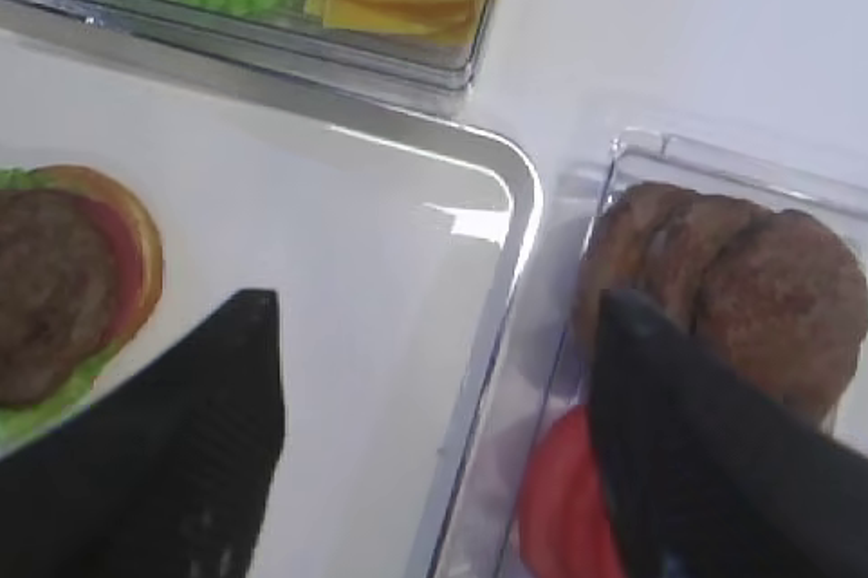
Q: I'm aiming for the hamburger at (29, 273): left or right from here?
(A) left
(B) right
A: (A)
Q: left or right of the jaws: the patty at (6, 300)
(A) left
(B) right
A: (A)
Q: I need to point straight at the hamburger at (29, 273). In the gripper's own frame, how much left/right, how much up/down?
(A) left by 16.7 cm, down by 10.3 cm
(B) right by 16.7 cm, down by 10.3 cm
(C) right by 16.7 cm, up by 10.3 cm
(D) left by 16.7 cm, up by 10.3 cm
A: (A)
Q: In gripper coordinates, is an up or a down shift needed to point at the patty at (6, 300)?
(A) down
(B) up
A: (A)
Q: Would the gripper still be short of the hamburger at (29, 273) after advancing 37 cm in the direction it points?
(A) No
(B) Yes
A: (A)
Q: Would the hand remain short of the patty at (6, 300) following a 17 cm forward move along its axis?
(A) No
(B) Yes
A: (B)
